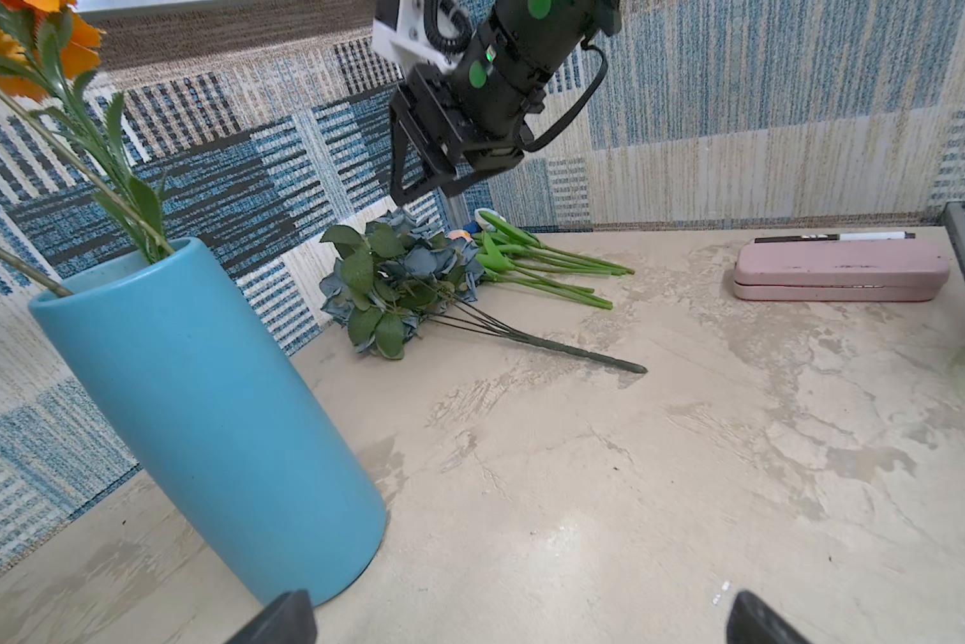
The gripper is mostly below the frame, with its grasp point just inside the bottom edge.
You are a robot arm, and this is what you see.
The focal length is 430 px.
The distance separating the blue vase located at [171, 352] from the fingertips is 20 cm.
